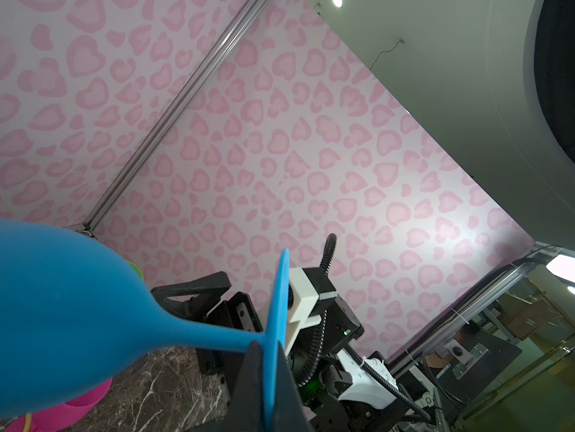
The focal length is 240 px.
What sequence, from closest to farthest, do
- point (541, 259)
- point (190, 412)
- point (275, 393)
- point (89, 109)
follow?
point (275, 393) → point (89, 109) → point (190, 412) → point (541, 259)

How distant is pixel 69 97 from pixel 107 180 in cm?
32.3

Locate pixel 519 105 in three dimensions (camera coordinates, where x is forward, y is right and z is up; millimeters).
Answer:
(1897, 1631, 732)

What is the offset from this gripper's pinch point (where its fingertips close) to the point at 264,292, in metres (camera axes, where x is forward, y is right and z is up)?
(0.723, -0.071, -0.191)

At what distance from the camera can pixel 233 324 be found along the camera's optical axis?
250 millimetres

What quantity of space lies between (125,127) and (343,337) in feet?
2.27

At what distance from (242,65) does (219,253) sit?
21.94 inches

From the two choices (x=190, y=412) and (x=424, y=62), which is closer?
(x=190, y=412)

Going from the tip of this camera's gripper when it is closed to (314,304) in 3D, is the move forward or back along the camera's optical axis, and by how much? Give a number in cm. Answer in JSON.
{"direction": "forward", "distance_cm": 10.5}

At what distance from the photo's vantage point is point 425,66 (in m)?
2.16

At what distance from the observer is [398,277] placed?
31.45 inches

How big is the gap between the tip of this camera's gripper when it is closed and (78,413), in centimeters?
40.5

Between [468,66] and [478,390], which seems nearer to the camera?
[478,390]

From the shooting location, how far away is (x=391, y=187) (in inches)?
30.25

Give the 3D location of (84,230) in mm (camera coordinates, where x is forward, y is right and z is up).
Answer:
(724, -665, -45)

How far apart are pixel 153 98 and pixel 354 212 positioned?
65.7 centimetres

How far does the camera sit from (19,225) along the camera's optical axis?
0.289 feet

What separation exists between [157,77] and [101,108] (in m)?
0.16

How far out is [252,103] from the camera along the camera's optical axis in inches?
28.76

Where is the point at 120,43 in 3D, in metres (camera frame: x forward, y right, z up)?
(0.445, -0.331, 0.320)

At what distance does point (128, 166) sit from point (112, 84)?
28.9 cm

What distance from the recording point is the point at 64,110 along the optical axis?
17.31 inches

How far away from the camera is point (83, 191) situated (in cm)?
63.9

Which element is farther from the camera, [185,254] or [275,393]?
[185,254]

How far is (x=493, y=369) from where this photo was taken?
646 mm

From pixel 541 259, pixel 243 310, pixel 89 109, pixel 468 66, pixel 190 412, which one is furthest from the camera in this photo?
pixel 468 66

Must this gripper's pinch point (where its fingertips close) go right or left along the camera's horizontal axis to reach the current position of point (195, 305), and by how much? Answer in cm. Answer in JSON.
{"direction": "left", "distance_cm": 8.4}
